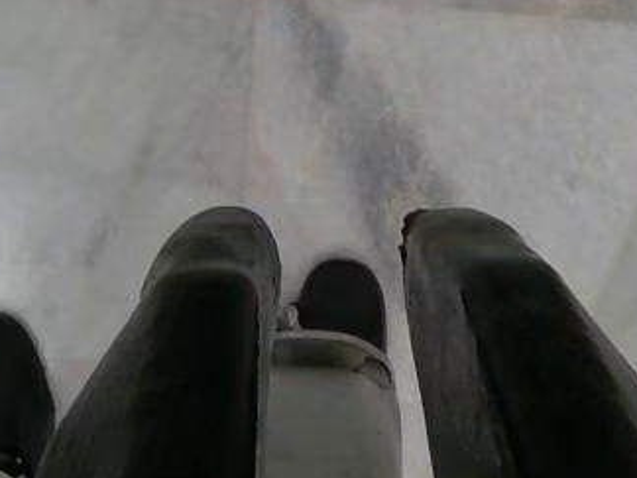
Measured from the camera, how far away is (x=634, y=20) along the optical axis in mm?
621

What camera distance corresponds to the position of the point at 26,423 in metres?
0.621

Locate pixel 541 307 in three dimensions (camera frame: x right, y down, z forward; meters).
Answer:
(0.019, 0.006, 0.070)

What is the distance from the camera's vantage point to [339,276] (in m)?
0.635

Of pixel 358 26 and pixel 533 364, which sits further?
pixel 358 26

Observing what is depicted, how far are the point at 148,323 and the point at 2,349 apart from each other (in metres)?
0.626

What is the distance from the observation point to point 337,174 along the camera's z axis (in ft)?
2.109

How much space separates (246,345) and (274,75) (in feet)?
1.938

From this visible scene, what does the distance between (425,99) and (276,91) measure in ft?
0.398

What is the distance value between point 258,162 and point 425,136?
0.137m

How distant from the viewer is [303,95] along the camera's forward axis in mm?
641

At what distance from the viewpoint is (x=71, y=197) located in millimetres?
658

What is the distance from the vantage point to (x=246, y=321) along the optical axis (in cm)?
7.2

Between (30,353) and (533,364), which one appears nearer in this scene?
(533,364)

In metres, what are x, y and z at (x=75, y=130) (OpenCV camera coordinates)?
(-0.203, -0.090, 0.655)

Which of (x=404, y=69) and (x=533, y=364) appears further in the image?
(x=404, y=69)

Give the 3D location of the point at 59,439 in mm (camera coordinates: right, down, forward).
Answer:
(-22, 17, 69)

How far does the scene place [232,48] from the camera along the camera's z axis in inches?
25.33

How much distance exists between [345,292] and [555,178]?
7.50 inches

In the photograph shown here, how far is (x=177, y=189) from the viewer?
65.2 centimetres

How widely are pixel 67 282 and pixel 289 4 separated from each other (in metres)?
0.293
